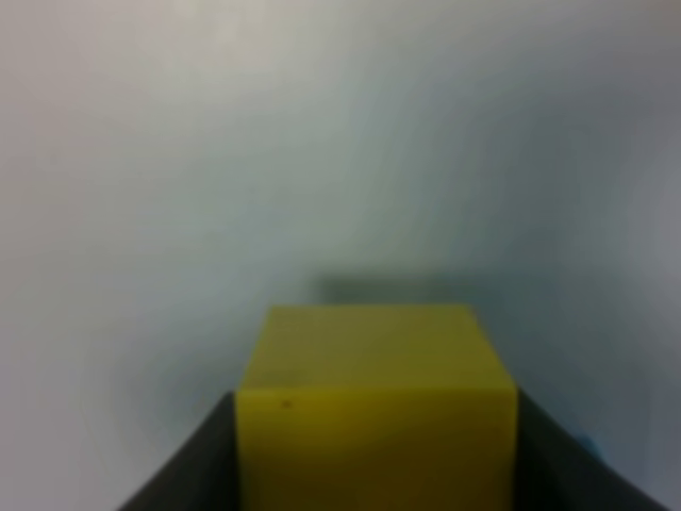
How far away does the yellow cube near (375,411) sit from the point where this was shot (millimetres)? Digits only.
94
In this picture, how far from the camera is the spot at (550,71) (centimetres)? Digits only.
14.6
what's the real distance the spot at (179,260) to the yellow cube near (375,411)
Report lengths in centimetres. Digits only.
8.2
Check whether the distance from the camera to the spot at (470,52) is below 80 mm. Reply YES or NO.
NO
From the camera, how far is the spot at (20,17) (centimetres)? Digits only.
14.4
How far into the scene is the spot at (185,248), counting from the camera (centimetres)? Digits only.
15.8
